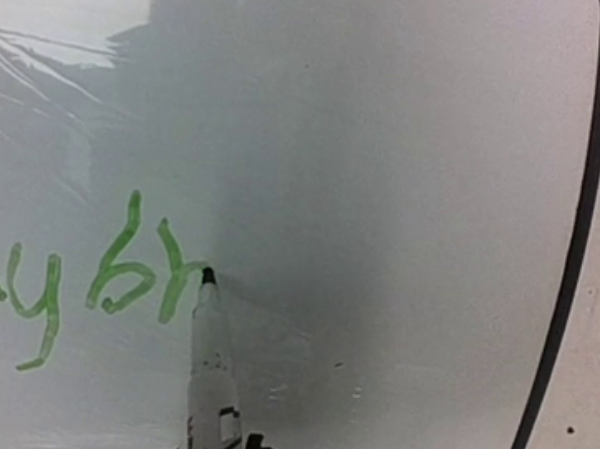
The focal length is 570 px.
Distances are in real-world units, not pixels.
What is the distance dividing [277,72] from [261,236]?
3.9 cm

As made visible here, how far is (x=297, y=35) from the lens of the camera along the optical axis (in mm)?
121

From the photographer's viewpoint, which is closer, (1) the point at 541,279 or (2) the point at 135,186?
(2) the point at 135,186

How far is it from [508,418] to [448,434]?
0.071 ft

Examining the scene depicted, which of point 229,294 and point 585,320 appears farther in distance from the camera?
point 585,320

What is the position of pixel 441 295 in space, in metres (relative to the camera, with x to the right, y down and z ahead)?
(0.039, 0.019, 0.152)

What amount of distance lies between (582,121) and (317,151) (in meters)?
0.075

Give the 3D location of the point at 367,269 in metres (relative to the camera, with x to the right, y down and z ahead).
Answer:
(0.017, 0.011, 0.145)

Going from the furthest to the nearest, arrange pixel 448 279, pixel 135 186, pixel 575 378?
pixel 575 378 > pixel 448 279 > pixel 135 186

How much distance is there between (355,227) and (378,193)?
10 mm

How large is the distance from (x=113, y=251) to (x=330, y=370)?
2.63 inches

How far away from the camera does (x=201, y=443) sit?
0.091 m

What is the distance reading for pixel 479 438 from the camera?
176mm

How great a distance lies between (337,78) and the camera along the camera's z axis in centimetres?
12.6

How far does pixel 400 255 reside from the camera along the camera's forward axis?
0.145 metres

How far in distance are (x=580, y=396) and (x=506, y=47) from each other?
0.702 feet

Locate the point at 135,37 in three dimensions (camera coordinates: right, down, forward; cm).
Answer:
(-3.5, -4.0, 11.4)

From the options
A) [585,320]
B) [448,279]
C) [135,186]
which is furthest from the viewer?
[585,320]

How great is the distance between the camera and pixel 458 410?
6.63 inches

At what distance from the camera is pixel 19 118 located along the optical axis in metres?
0.116

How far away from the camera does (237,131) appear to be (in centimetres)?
12.6

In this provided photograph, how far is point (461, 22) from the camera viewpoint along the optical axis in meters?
0.126

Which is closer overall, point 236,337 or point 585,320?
point 236,337
